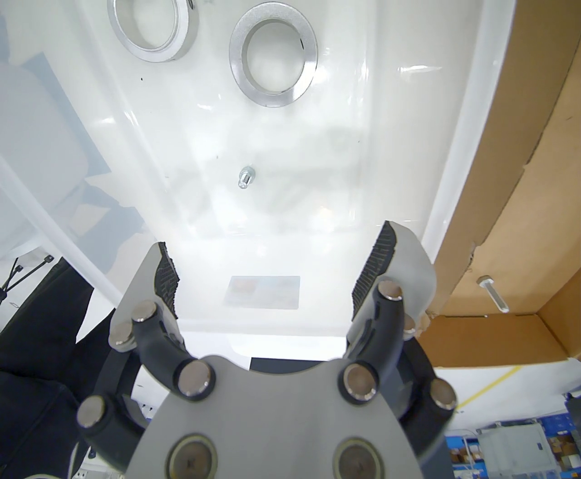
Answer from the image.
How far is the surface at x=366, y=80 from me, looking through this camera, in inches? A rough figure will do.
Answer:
Approx. 5 inches
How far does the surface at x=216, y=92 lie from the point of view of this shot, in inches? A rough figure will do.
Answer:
Approx. 6 inches
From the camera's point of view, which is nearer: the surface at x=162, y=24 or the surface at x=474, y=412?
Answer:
The surface at x=162, y=24
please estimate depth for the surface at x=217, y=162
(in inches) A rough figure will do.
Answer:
Approx. 7 inches
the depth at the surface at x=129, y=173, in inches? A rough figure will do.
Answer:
Approx. 8 inches
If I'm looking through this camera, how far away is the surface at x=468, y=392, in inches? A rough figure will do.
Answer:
Approx. 96 inches
